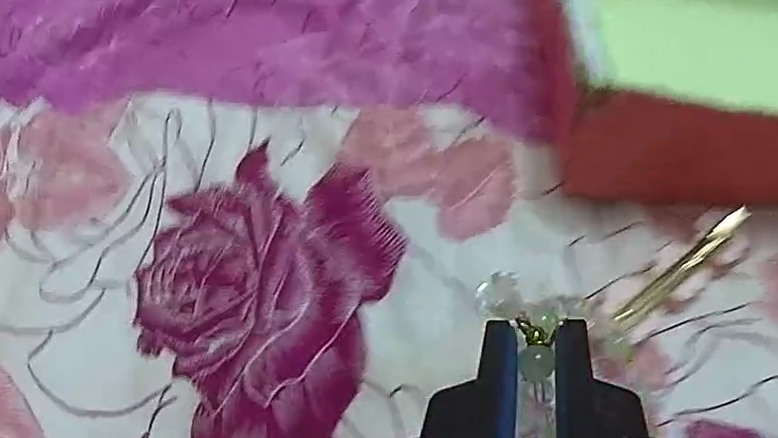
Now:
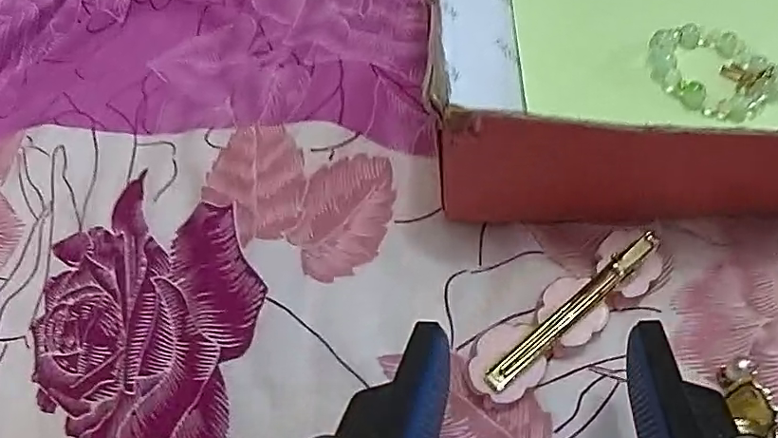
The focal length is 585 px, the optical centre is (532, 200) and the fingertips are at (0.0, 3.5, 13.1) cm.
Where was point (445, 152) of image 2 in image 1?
[580, 128]
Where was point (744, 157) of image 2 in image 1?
out of view
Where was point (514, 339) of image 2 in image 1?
[634, 291]
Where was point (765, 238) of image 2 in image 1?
out of view
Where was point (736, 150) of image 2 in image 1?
out of view
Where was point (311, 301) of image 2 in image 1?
[448, 257]
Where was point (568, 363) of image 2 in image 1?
[678, 316]
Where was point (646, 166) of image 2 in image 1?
[746, 149]
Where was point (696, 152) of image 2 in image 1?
out of view
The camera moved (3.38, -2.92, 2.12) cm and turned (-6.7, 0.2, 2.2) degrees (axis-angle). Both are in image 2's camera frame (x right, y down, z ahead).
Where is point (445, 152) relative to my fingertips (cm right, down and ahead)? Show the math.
In image 1: (580, 128)
Lens distortion: small
With the camera's turn undone = (580, 128) rotated by (6.7, -0.2, -2.2) degrees = (575, 55)
Parallax in x = 575 − 445 = 130 px
Pixels from centre = 575 − 532 = 43 px
Depth = (focal length × move right − pixels from centre × move ahead) / parallax = (585 × 3.38 − 43 × 2.12) / 130 = (1977.3 − 91.16) / 130 = 1886.14 / 130 = 14.5 cm
Right of the camera = (x − centre x) × depth / focal length = (445 − 532) × 14.5 / 585 = -2.2 cm
Down from the camera = (y − centre y) × depth / focal length = (152 − 200) × 14.5 / 585 = -1.2 cm
From the fingertips = (right, down, depth) − fingertips = (-2.2, -1.2, 14.5) − (0.0, 3.5, 13.1) = (-2.2, -4.7, 1.4) cm
If I closed now, would that point be between the fingertips? no
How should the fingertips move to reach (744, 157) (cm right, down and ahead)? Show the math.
In image 1: out of view, so can't triangulate
Estimated depth ≈ 14.1 cm
Right of the camera ≈ 5.4 cm
Down from the camera ≈ -1.1 cm
From the fingertips = (right, down, depth) − fingertips = (5.4, -1.1, 14.1) − (0.0, 3.5, 13.1) = (5.4, -4.6, 1.0) cm
If I closed now, would that point be between the fingertips? no
